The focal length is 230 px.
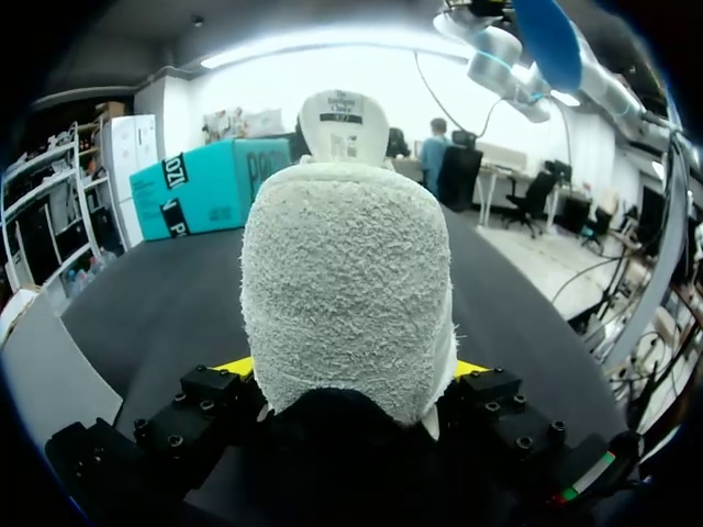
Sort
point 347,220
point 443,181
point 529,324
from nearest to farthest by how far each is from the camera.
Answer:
point 347,220, point 529,324, point 443,181

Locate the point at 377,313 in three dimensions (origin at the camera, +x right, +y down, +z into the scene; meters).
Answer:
(0.006, 0.011, 0.057)

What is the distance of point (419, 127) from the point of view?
2603mm

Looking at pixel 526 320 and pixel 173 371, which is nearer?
pixel 173 371

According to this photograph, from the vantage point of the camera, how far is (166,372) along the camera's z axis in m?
0.12

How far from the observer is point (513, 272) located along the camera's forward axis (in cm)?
23.3

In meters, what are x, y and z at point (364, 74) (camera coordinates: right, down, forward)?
(0.162, -2.571, 2.250)

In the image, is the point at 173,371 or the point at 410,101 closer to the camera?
the point at 173,371

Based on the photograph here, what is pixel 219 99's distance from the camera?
228.5cm

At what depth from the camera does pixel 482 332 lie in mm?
158

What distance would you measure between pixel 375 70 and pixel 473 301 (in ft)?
10.99

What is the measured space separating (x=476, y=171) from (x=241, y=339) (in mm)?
2356

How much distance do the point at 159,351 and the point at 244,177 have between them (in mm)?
320

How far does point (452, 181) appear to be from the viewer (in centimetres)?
188.2

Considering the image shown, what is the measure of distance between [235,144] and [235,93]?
3355 millimetres

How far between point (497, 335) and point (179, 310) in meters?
0.29

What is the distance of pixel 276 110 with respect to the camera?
88.95 inches

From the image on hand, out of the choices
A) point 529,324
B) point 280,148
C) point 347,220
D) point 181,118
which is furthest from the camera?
point 181,118

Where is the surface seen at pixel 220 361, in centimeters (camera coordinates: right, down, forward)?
(-9.2, 6.5, 13.5)

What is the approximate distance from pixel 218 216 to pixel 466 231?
1.400 feet

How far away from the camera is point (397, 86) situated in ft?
7.63

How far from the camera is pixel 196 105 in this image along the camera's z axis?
7.434ft
